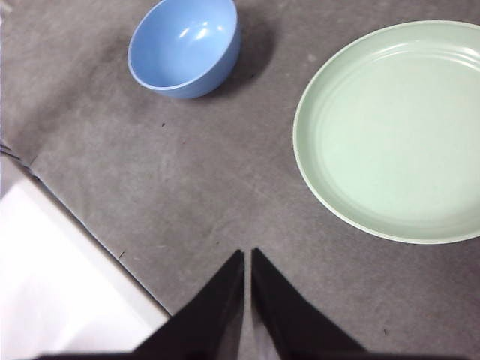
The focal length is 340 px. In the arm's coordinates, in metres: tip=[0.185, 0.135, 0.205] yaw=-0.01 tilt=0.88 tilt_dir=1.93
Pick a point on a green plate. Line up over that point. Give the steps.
Green plate: pixel (387, 123)
Spot straight below the gripper: (334, 302)
Gap right in the image: about 0.063 m
Gap up in the image: about 0.153 m
Image right, in the arm's axes = (cos(yaw), sin(yaw)) = (cos(-0.01), sin(-0.01)) = (1.000, -0.010)
Image up, in the arm's axes = (-sin(yaw), cos(yaw)) = (0.010, 1.000)
Move = gap right * image right + gap up * image up = 0.063 * (1.000, -0.010) + 0.153 * (0.010, 1.000) = (0.065, 0.152) m
Goal = tip + move = (0.185, 0.135) + (0.065, 0.152) = (0.250, 0.287) m
Length of the move = sqrt(0.065^2 + 0.152^2) = 0.165 m
Lined up before moving (within 0.02 m)? 0.165 >= 0.02, so no
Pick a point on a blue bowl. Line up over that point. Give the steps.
Blue bowl: pixel (184, 48)
Spot straight below the gripper: (334, 302)
Gap right in the image: about -0.153 m
Gap up in the image: about 0.304 m
Image right, in the arm's axes = (cos(yaw), sin(yaw)) = (cos(-0.01), sin(-0.01)) = (1.000, -0.010)
Image up, in the arm's axes = (-sin(yaw), cos(yaw)) = (0.010, 1.000)
Move = gap right * image right + gap up * image up = -0.153 * (1.000, -0.010) + 0.304 * (0.010, 1.000) = (-0.150, 0.306) m
Goal = tip + move = (0.185, 0.135) + (-0.150, 0.306) = (0.035, 0.441) m
Length of the move = sqrt((-0.150)^2 + 0.306^2) = 0.341 m
Lined up before moving (within 0.02 m)? 0.341 >= 0.02, so no
